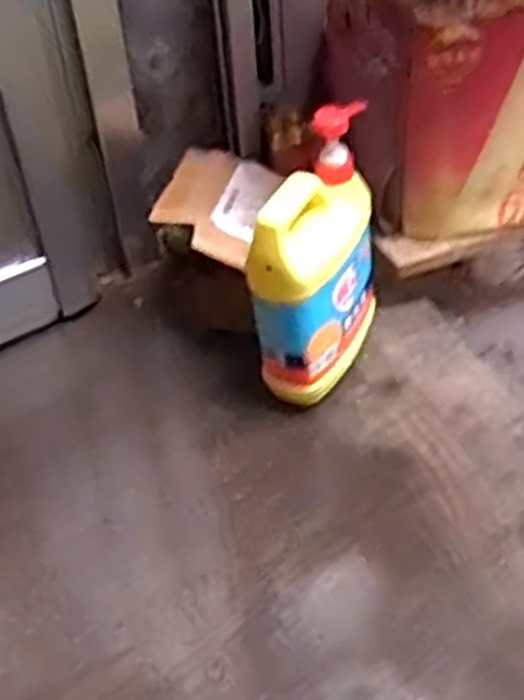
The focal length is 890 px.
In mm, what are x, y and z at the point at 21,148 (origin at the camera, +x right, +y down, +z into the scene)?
(-236, -201, 893)

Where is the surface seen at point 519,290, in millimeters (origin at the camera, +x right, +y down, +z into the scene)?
(335, -77, 1126)

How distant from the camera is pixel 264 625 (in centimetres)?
70.6

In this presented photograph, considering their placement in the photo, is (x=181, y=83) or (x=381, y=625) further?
(x=181, y=83)

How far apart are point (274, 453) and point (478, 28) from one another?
0.416 m

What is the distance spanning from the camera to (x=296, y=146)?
3.269ft

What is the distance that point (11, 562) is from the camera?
76.0 cm

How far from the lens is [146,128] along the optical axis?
38.21 inches

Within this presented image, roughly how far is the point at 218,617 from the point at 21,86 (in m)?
0.531

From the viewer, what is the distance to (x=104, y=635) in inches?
27.92

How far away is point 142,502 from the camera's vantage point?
791 millimetres

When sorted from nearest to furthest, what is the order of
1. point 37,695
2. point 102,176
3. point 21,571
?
1. point 37,695
2. point 21,571
3. point 102,176

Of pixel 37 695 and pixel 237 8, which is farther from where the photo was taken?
pixel 237 8

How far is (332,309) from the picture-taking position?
771 millimetres

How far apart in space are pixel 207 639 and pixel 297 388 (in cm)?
23.2

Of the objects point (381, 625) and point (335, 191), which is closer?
point (381, 625)

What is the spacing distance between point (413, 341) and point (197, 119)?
1.150 feet

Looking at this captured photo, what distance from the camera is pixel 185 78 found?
963 mm

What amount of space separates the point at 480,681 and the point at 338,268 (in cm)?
34.7

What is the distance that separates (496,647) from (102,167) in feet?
1.967

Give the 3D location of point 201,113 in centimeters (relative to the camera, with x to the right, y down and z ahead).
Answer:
(-6.7, -26.5, 99.3)

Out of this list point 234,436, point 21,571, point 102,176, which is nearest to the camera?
point 21,571

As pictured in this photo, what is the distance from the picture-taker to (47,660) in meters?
0.698
